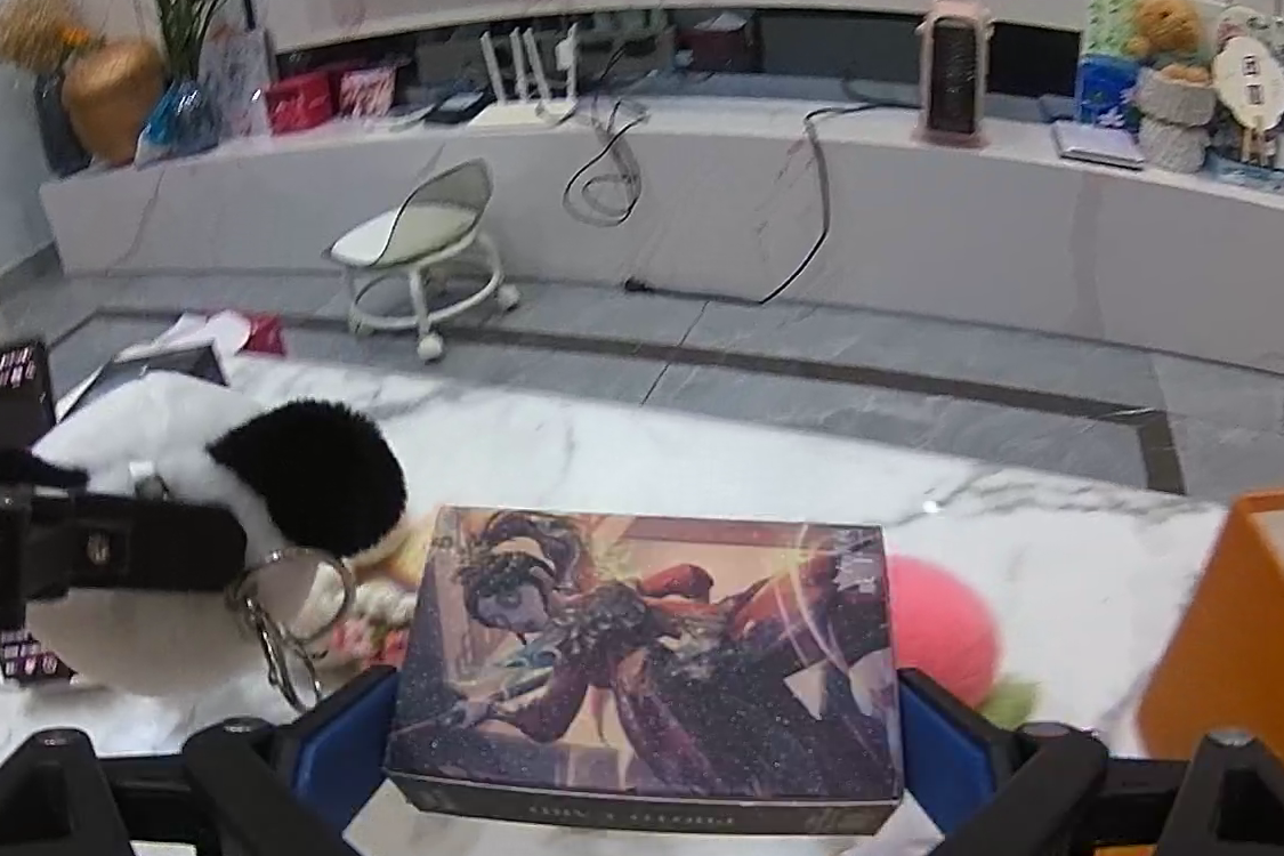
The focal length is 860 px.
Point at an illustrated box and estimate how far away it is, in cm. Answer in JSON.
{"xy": [652, 657], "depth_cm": 12.7}
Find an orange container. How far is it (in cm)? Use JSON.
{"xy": [1268, 680], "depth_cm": 21.0}
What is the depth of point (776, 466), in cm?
45.8
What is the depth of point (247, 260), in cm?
188.1
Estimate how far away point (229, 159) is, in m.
1.720
